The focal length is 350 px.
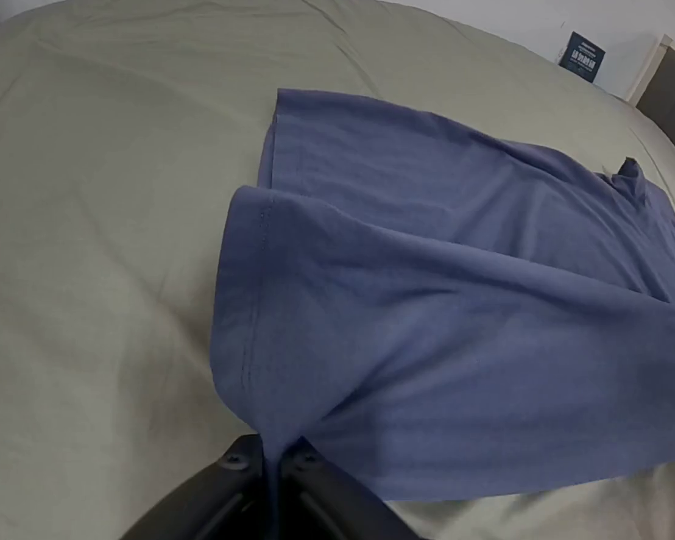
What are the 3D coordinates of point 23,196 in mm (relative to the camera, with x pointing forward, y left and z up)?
(187, 237, 62)

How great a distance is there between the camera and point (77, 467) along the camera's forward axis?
0.116 m

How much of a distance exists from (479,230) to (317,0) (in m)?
0.625

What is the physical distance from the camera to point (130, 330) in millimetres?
160

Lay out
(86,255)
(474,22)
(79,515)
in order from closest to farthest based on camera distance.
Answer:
(79,515) → (86,255) → (474,22)

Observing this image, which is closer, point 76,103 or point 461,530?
point 461,530

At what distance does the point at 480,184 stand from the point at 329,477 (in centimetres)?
27.0

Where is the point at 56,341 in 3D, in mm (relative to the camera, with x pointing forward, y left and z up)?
(145, 153, -39)

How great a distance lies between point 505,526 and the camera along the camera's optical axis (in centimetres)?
14.7

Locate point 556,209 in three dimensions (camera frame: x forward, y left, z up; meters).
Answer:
(0.298, -0.216, 0.059)

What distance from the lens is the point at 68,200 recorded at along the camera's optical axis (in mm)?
194

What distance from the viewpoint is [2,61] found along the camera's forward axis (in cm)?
30.5

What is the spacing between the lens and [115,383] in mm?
144

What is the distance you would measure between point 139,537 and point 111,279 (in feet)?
0.541

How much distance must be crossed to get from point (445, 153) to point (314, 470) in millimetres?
285

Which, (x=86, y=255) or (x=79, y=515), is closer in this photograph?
(x=79, y=515)

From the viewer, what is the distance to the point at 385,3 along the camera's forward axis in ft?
2.219

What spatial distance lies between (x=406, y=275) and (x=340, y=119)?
0.548 feet

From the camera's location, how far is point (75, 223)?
0.611 ft

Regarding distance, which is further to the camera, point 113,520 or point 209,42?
point 209,42

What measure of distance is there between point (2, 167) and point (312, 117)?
0.935 ft

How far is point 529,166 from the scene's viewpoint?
334mm

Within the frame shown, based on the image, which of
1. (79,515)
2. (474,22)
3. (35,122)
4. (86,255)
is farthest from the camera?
(474,22)
